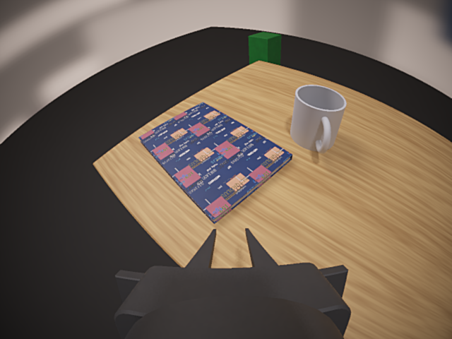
Please tell me if, in the camera image, the end effector must shift up or down to be aimed at the mug.
a. down
b. up
b
Please tell me if, in the camera image, the end effector must shift up or down to be aimed at the book.
a. up
b. down
a
Please tell me if, in the camera image, the end effector must shift up or down to be aimed at the surface at (382, 118).
a. down
b. up
b
Please tell me if, in the camera image, the end effector must shift up or down to be aimed at the surface at (289, 109).
a. up
b. down
a
How far should I advance the hand so its fingertips are level with the mug?
a. 78 millimeters
b. 114 millimeters
b
quick check: the mug left or right of the tool tip
a. left
b. right
b
How far must I translate sideways so my jaws align with the book?
a. left by 23 millimeters
b. right by 23 millimeters
a
Could you work out how far sideways the hand needs to shift to line up with the surface at (382, 118)?
a. right by 338 millimeters
b. left by 338 millimeters
a
